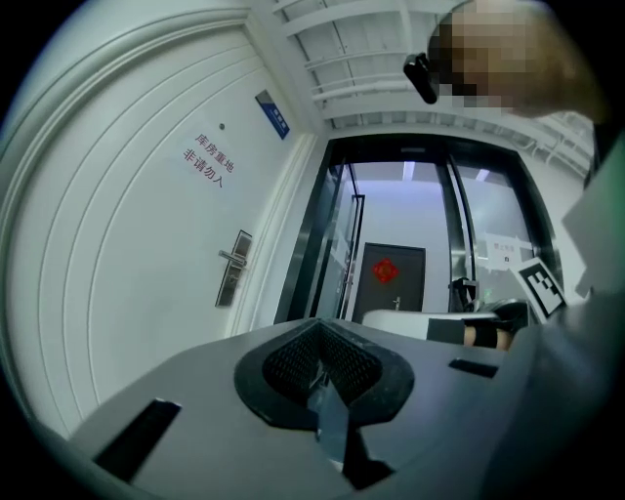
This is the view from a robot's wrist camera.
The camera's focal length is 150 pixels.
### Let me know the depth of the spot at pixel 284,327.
Roughly 9.2 cm

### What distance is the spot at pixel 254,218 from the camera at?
Roughly 62.8 cm

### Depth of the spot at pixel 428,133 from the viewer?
Roughly 88.8 cm

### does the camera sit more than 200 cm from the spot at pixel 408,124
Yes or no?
No

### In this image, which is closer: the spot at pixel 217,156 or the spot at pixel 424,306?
The spot at pixel 217,156

